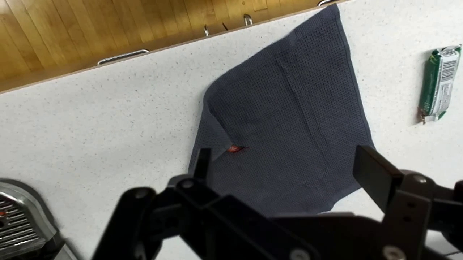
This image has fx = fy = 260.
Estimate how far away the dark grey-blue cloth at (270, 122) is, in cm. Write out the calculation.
Physical size ≈ 28.8 cm
Endpoints: (195, 141), (360, 100)
Size in pixels = √((360 - 195)² + (141 - 100)²) = 170 px
Depth = focal length · physical size / size in pixels = 260 · 28.8 / 170 = 44.0 cm
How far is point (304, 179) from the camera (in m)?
0.504
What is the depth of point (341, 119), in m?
0.460
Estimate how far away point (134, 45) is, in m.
1.197
